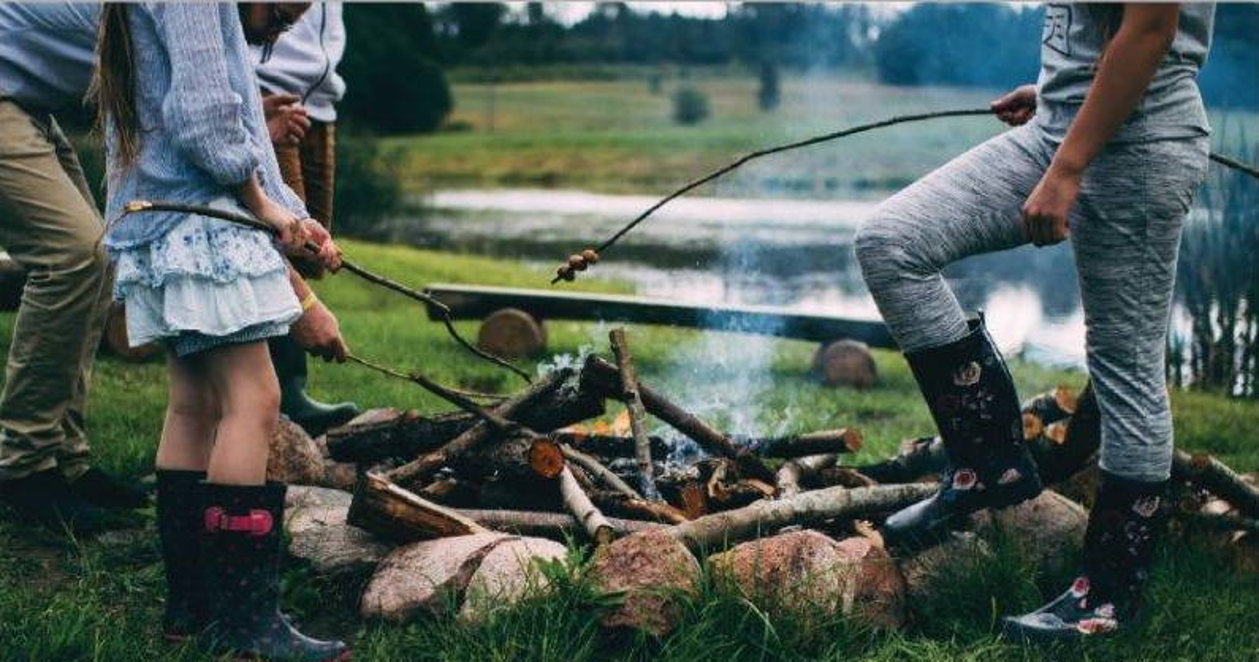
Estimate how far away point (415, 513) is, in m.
3.732
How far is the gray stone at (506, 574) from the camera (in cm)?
338.7
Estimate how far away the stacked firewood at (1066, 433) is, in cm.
442.2
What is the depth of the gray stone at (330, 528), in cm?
382.6
